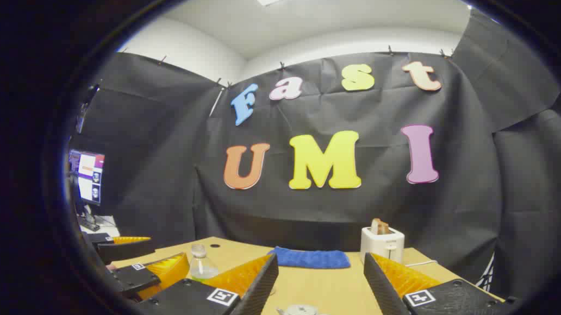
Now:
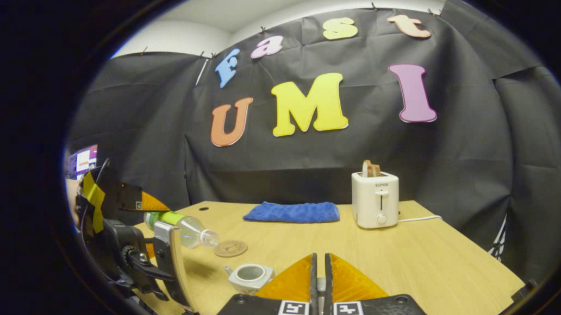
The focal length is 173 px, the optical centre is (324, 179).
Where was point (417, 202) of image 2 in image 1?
[416, 249]
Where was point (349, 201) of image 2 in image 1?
[357, 249]
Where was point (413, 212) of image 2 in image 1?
[413, 258]
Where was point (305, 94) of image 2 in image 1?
[322, 150]
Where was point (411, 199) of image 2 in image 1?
[411, 246]
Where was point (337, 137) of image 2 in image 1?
[349, 195]
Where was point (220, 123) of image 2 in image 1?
[235, 164]
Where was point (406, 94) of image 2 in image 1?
[414, 156]
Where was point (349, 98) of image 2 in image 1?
[363, 158]
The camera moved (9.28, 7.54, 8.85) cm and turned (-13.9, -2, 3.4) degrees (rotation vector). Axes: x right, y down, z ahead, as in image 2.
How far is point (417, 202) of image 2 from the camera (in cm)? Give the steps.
In image 1: (416, 249)
Lens distortion: too large to triangulate
Estimated depth ~ 66.2 cm
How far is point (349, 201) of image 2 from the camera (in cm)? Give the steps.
In image 1: (357, 249)
Lens distortion: too large to triangulate
Estimated depth ~ 73.7 cm
